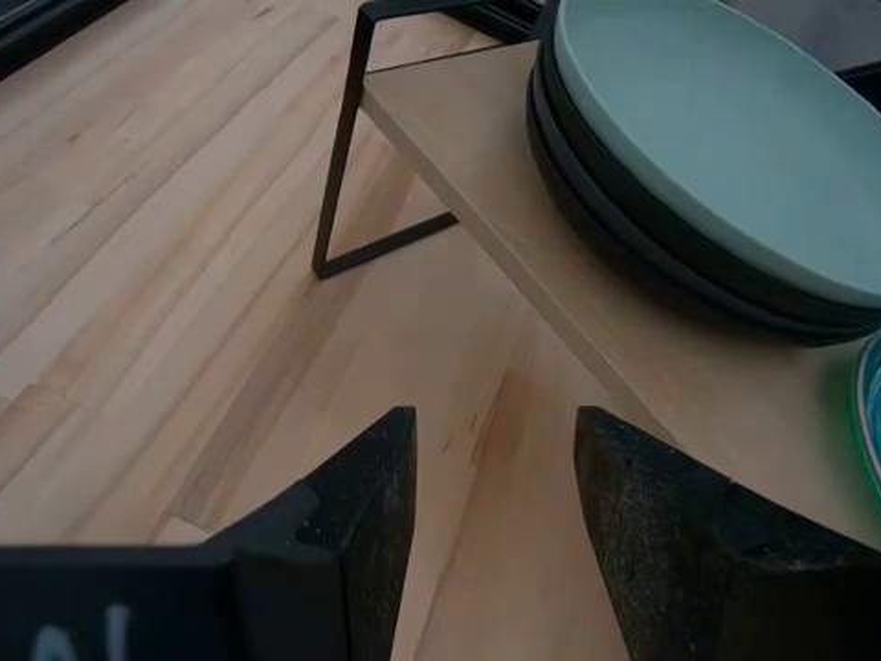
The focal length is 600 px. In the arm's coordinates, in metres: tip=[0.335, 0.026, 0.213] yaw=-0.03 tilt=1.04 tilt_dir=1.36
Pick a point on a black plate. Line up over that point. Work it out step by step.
Black plate: pixel (650, 276)
Where the gripper would land: (333, 656)
Offset right in the image ≈ 0.083 m
Offset up in the image ≈ 0.108 m
Image right, in the arm's axes = (cos(yaw), sin(yaw)) = (cos(-0.03), sin(-0.03)) = (1.000, -0.030)
Image up, in the arm's axes = (-sin(yaw), cos(yaw)) = (0.030, 1.000)
Move = offset right * image right + offset up * image up = 0.083 * (1.000, -0.030) + 0.108 * (0.030, 1.000) = (0.086, 0.106) m
Target = tip + move = (0.335, 0.026) + (0.086, 0.106) = (0.421, 0.132) m
Distance to move = sqrt(0.086^2 + 0.106^2) = 0.136 m
Lined up to begin with (within 0.02 m)? 0.136 >= 0.02, so no
